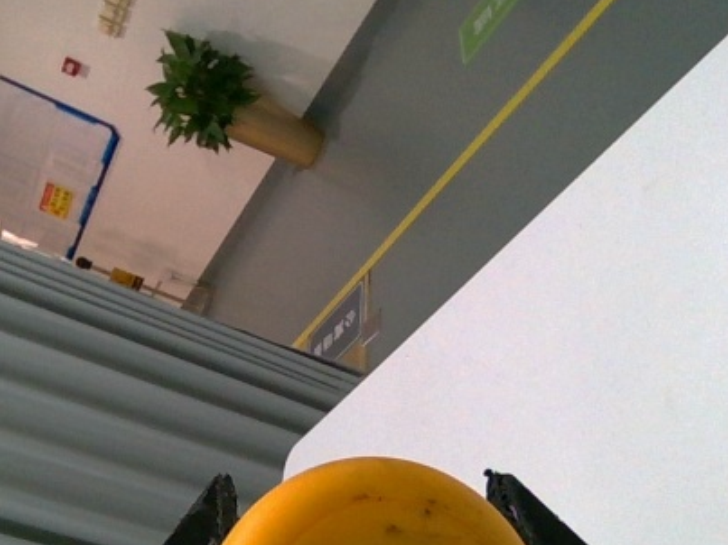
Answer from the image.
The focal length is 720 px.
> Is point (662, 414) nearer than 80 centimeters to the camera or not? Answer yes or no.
Yes
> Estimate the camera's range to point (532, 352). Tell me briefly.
The range from the camera to point (532, 352) is 51.2 centimeters.
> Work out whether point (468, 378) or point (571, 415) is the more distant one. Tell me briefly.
Between point (468, 378) and point (571, 415), the more distant from the lens is point (468, 378).
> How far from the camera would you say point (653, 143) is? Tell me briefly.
The camera is separated from point (653, 143) by 49.0 centimeters.
